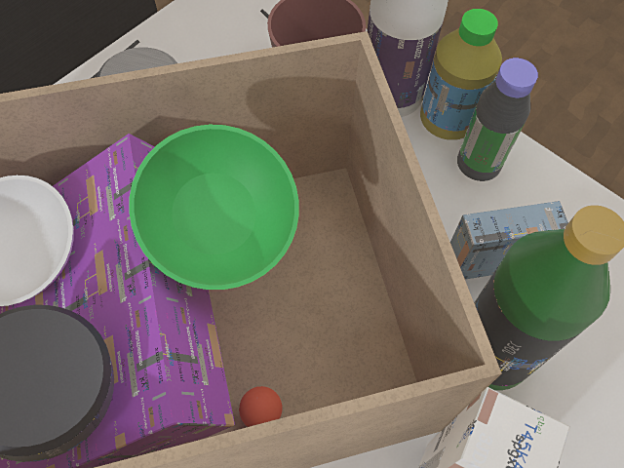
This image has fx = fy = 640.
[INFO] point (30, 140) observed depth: 0.467 metres
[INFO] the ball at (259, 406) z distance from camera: 0.470 metres
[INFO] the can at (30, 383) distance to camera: 0.357 metres
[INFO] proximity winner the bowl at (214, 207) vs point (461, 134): the bowl at (214, 207)
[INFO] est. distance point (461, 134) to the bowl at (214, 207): 0.288 metres
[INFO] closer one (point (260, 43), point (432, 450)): point (432, 450)
